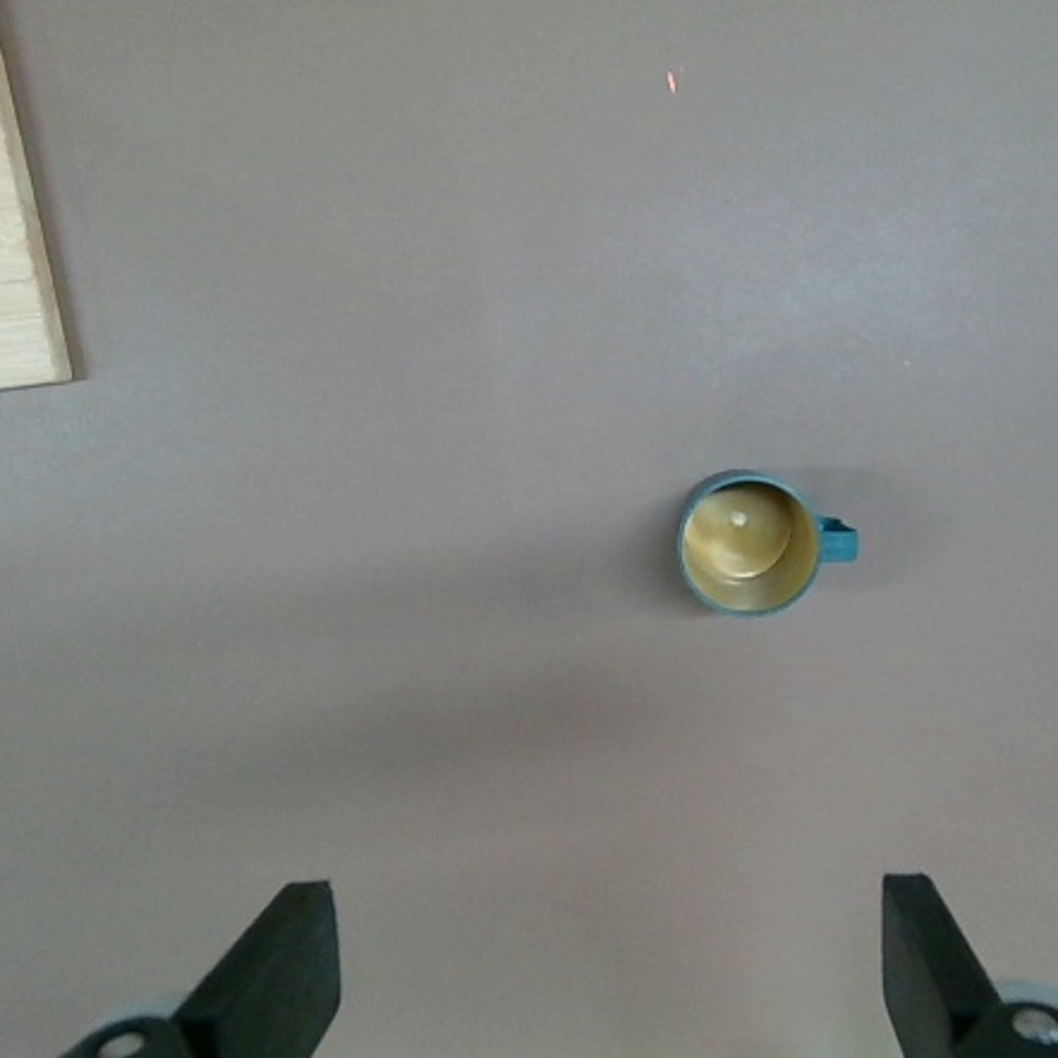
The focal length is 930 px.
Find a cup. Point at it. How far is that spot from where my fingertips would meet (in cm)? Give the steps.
Where the fingertips would meet: pixel (610, 894), depth ~ 16.4 cm
Cup: pixel (752, 546), depth ~ 61.2 cm
Ahead = object depth - fingertip depth = 61.2 - 16.4 = 44.8 cm
Right of the fingertips ~ 6.4 cm
Down from the fingertips ~ -6.6 cm
Total distance = sqrt(ahead**2 + right**2 + down**2) = sqrt(44.8**2 + 6.4**2 + (-6.6)**2) = 45.7 cm
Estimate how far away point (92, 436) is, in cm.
61.3
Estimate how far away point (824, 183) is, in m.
0.579
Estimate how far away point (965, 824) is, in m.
0.653
